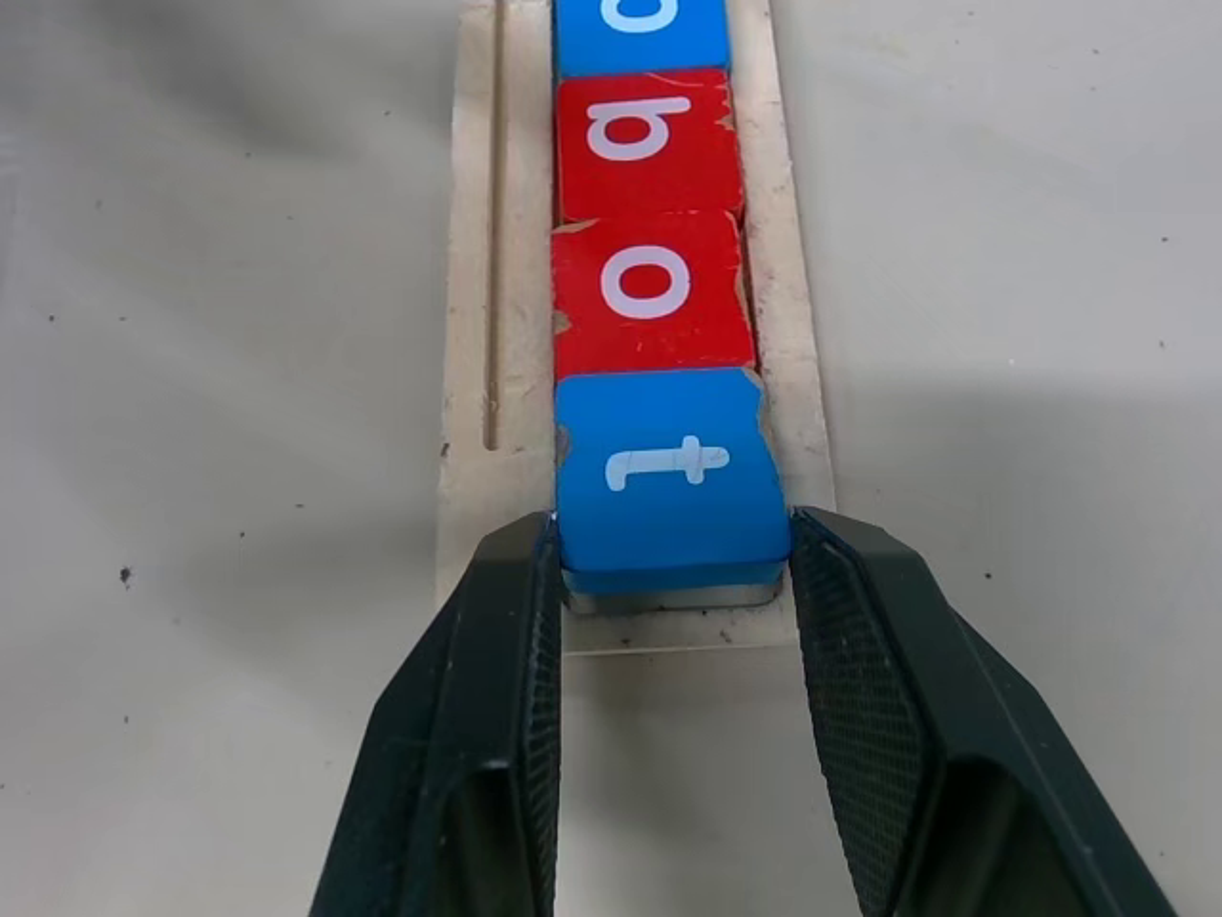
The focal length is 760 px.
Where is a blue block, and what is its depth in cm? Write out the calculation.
Location: (669, 482)
Opposite edges: (558, 488), (777, 472)
Size in pixels = sqrt((777 - 558)**2 + (488 - 472)**2) = 220 px
Real size ~ 2.8 cm
Distance from the camera = focal length * real size / size in pixels = 760 * 2.8 / 220 = 9.7 cm
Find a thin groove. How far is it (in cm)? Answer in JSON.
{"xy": [499, 132], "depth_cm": 13.6}
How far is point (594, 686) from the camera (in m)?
0.108
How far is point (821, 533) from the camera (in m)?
0.087
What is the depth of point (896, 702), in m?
0.064
